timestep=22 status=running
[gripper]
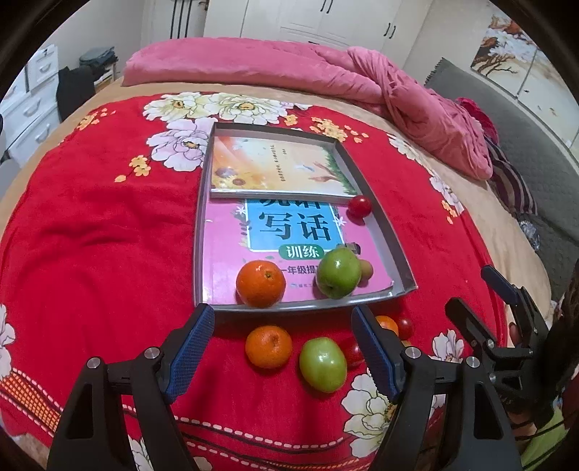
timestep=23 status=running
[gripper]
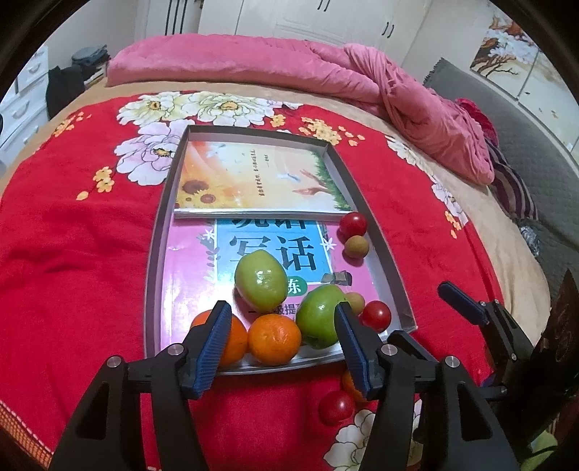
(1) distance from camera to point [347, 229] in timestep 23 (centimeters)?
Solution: 24.3 centimeters.
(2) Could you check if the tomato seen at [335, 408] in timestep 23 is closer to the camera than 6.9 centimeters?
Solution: No.
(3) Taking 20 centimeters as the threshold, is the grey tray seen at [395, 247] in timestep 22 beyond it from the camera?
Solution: Yes.
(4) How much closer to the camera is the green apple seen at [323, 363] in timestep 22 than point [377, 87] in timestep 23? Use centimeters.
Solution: 42.7 centimeters.
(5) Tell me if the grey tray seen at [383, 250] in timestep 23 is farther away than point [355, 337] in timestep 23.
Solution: Yes.
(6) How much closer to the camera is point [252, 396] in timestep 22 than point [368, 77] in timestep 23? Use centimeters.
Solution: 43.2 centimeters.
